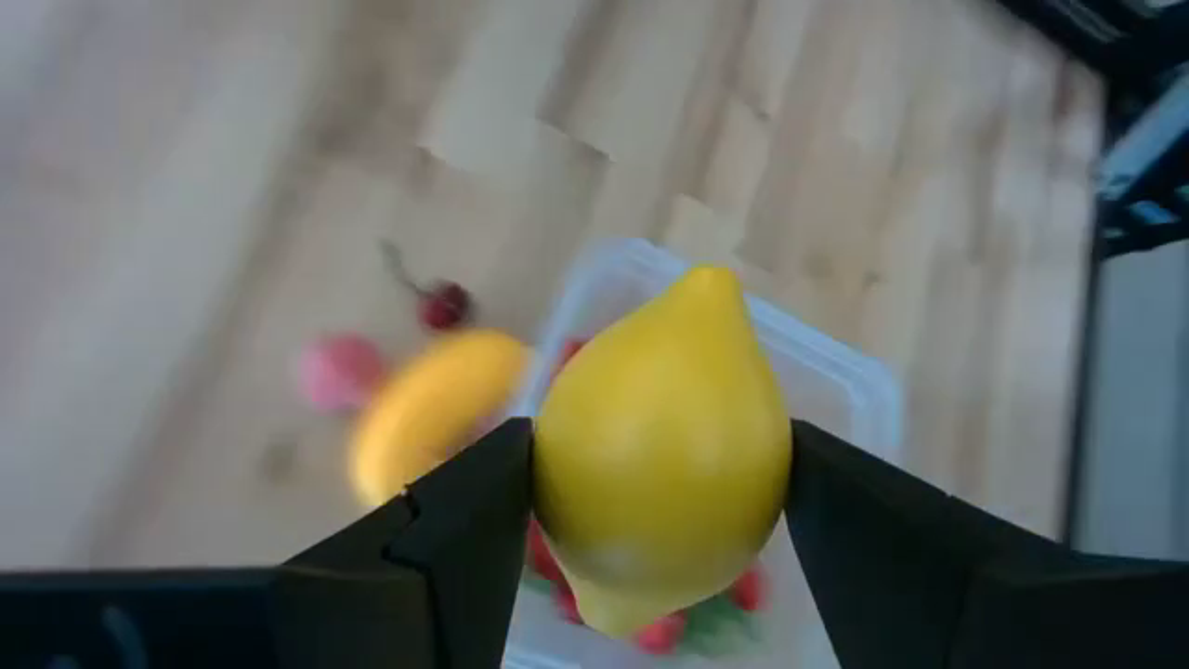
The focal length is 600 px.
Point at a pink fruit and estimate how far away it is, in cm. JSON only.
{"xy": [340, 365], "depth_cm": 23.8}
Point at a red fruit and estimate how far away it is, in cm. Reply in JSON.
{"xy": [658, 640], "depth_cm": 25.9}
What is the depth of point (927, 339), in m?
0.378
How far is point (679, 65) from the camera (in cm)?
34.6
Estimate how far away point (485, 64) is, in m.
0.306
